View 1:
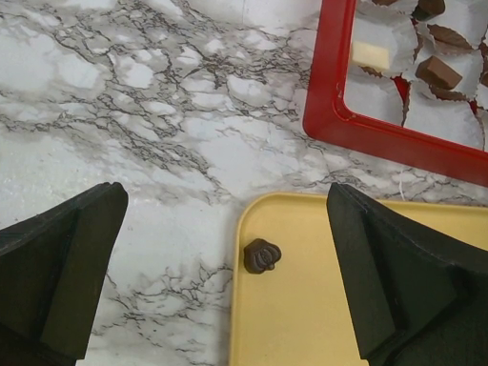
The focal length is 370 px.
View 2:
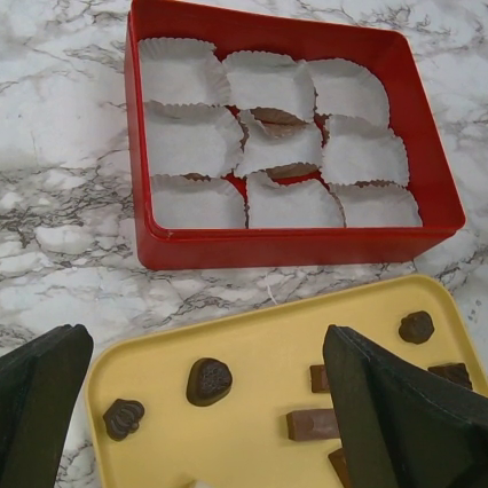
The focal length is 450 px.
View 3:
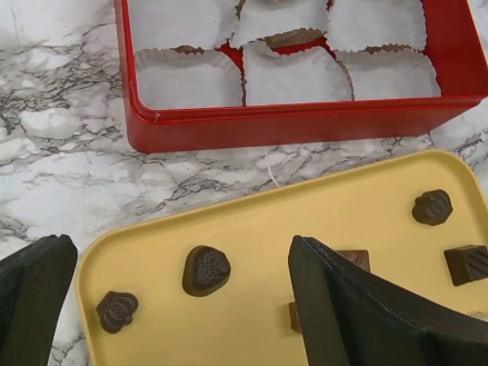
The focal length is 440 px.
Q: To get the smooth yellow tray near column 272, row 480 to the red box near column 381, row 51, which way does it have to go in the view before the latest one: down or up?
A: Up
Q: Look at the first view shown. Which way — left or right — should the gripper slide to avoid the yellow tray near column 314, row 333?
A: Left
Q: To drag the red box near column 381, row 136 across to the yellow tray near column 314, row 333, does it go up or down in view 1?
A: Down
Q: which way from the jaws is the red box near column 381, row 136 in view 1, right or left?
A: Right
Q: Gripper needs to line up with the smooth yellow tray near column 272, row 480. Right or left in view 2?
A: Right
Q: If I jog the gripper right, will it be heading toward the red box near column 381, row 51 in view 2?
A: Yes
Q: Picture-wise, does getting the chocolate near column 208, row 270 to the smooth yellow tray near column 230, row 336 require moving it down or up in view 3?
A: Down
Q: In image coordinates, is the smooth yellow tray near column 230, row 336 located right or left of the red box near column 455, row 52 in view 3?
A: Left
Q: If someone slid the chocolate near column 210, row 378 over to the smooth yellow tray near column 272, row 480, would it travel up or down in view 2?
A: Down
